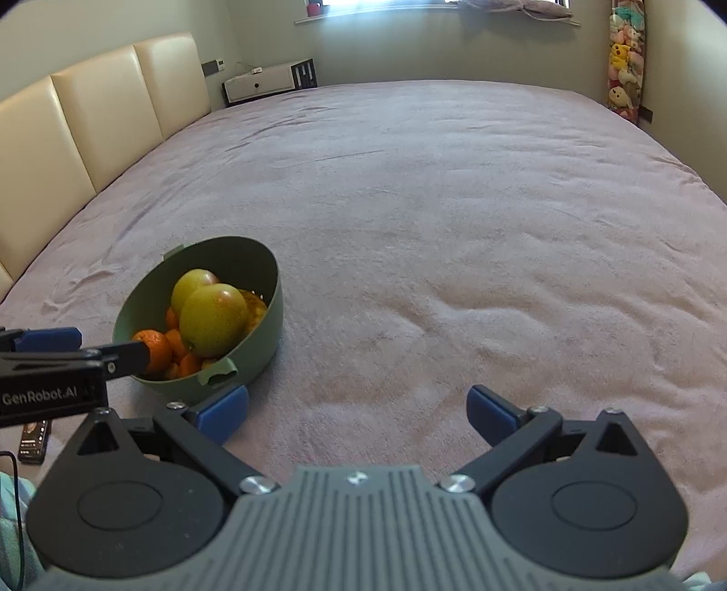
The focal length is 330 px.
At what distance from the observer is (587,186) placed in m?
0.492

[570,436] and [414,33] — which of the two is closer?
[570,436]

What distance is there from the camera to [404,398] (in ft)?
0.945

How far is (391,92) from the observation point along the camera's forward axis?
1.107m

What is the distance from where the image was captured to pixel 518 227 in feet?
1.397

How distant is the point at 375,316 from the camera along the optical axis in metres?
0.357

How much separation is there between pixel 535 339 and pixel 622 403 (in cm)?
11.2

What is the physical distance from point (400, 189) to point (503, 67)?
1950 millimetres

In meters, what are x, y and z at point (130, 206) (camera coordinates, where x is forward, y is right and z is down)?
(0.745, -0.617, -0.272)

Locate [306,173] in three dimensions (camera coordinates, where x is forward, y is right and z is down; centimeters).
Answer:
(64.9, -10.6, -26.9)

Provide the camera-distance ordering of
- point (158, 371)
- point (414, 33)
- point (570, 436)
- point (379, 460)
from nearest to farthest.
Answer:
point (570, 436)
point (379, 460)
point (158, 371)
point (414, 33)

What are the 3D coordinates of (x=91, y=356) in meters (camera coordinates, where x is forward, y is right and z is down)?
(0.119, -0.121, 0.023)

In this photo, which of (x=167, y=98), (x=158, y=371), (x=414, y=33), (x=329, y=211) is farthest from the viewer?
(x=414, y=33)

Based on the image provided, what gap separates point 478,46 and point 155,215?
210.8cm

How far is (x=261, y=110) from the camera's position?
122.3cm

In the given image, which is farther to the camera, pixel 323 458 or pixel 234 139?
pixel 234 139

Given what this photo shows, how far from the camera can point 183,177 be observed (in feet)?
2.612

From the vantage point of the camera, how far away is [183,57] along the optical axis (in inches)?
46.70

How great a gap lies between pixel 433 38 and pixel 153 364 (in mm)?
2296

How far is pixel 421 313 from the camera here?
1.148ft

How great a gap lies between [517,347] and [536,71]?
2282 millimetres

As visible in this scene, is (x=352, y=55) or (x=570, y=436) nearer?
(x=570, y=436)

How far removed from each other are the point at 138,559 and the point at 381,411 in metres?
0.259
